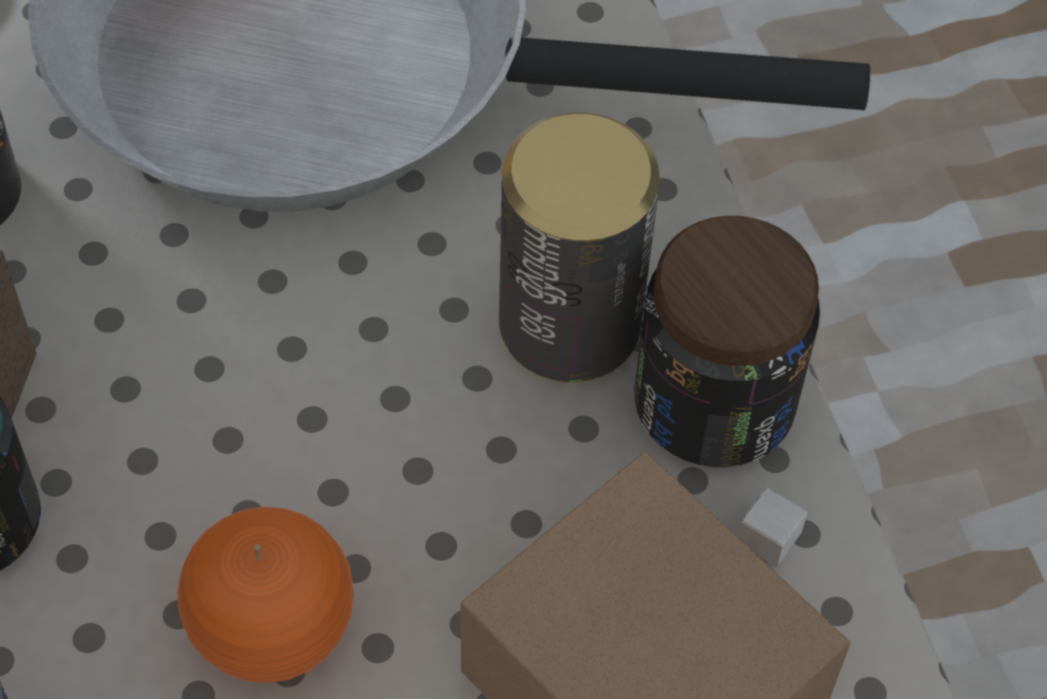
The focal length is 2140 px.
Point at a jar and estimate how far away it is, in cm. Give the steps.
Position in the image: (726, 340)
Endpoints: (642, 329), (811, 353)
Size in pixels = sqrt((811 - 642)^2 + (353 - 329)^2) = 171 px
True size: about 7.2 cm
Distance from the camera = focal length * true size / size in pixels = 2140 * 7.2 / 171 = 90.1 cm
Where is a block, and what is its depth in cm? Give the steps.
Position in the image: (771, 526)
Endpoints: (749, 510), (793, 541)
Size in pixels = sqrt((793 - 749)^2 + (541 - 510)^2) = 54 px
True size: about 2.3 cm
Distance from the camera = focal length * true size / size in pixels = 2140 * 2.3 / 54 = 91.1 cm
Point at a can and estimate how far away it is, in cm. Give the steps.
Position in the image: (575, 245)
Endpoints: (501, 246), (650, 249)
Size in pixels = sqrt((650 - 501)^2 + (249 - 246)^2) = 149 px
True size: about 6.4 cm
Distance from the camera = focal length * true size / size in pixels = 2140 * 6.4 / 149 = 91.9 cm
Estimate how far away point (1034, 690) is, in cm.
173.6
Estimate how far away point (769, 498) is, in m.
0.925
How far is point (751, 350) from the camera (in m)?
0.873
